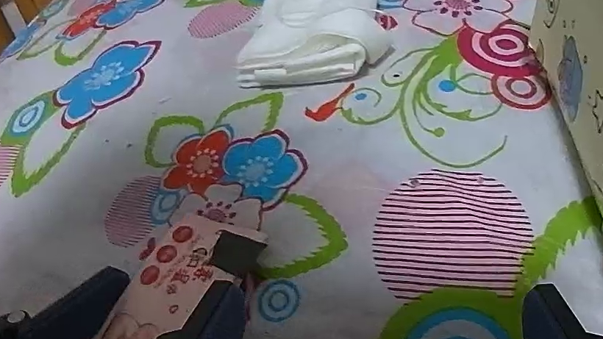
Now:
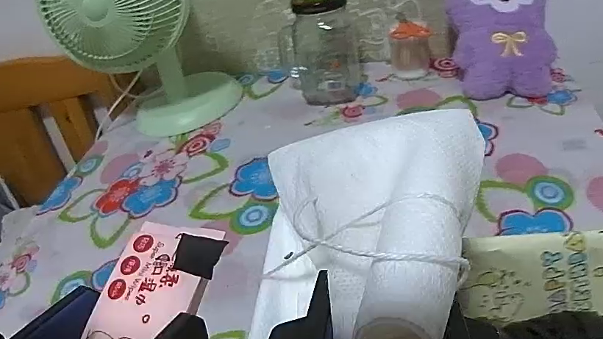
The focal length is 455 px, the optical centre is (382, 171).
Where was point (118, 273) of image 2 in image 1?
moved
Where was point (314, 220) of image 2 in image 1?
moved
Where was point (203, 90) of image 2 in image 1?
out of view
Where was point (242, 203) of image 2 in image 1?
out of view
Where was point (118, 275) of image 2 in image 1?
moved
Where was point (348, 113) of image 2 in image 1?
out of view
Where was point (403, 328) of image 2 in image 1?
moved
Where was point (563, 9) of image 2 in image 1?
out of view
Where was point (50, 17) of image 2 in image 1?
out of view
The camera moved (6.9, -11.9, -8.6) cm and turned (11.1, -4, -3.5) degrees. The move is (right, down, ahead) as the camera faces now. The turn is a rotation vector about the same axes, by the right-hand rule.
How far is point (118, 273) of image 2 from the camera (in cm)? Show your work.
In image 1: it moved, so can't triangulate
Depth ≈ 14.2 cm
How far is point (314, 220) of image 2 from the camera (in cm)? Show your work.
In image 1: it moved, so can't triangulate
Depth ≈ 11.9 cm
